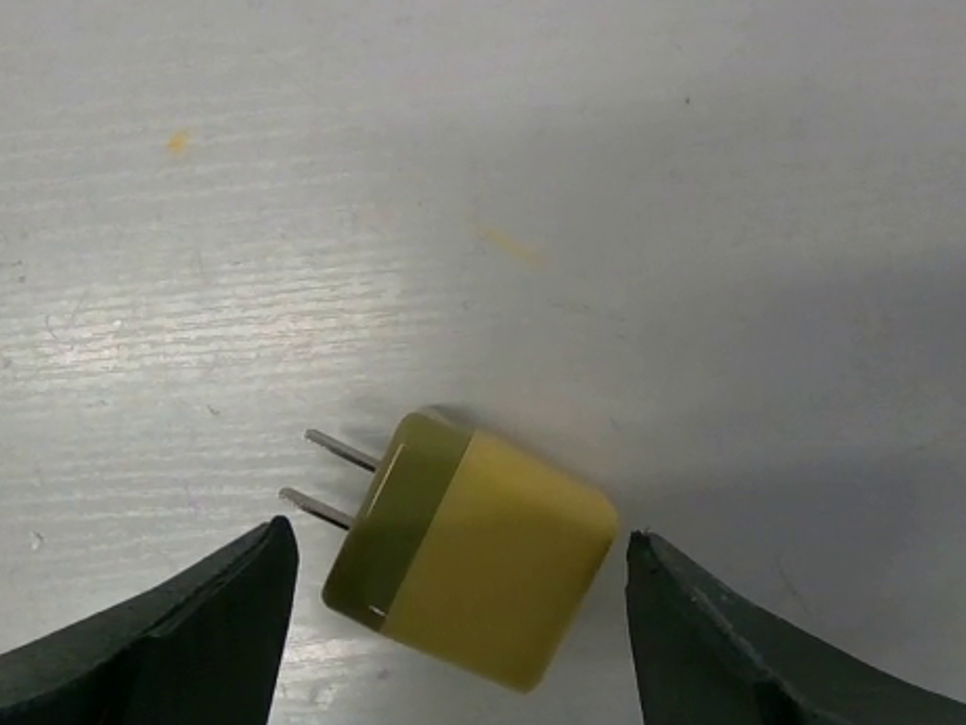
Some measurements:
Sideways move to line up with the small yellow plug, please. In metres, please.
right by 0.003 m
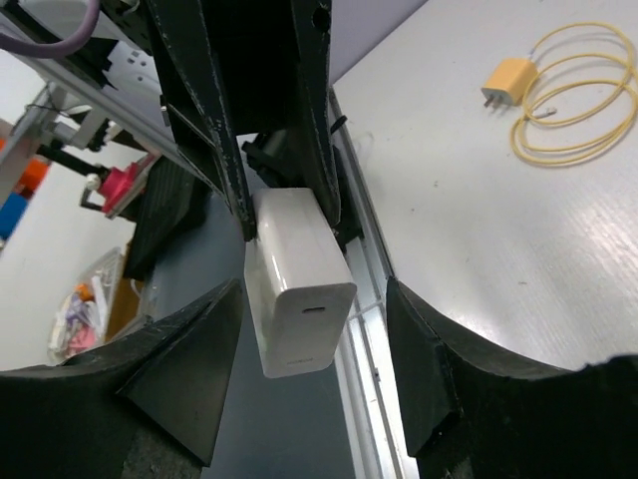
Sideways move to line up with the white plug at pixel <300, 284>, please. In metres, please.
left by 0.003 m
